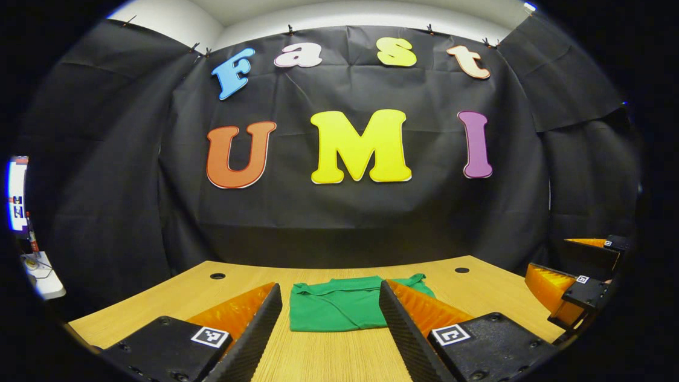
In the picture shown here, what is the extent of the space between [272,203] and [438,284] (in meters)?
0.606

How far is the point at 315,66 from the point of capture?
26.57 inches

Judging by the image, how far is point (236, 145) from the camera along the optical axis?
2.152 ft

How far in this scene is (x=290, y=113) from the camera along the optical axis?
675mm

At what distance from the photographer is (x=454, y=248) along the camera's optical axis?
2.073 ft

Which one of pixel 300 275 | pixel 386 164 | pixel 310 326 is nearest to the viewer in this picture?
pixel 310 326

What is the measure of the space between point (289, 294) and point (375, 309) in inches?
9.20

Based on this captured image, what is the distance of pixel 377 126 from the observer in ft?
2.122

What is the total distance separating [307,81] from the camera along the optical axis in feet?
2.210

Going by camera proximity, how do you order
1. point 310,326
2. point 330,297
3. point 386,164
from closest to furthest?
point 310,326
point 330,297
point 386,164

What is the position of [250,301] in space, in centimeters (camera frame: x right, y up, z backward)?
(-5.4, -7.6, -9.0)

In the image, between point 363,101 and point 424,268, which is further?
point 363,101

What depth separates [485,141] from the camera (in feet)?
1.983

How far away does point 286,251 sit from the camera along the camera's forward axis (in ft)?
2.038

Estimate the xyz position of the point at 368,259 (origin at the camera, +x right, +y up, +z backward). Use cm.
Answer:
(10.2, -27.0, -63.0)

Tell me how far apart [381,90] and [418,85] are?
17.0cm

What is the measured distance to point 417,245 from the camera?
0.627 m

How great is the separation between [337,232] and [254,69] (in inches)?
35.18

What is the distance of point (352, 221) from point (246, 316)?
22.12 inches

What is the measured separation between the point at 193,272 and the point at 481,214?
1.096m

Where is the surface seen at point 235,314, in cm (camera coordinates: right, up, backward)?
(-5.5, -7.5, -7.3)

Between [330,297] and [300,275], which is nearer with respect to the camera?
[330,297]
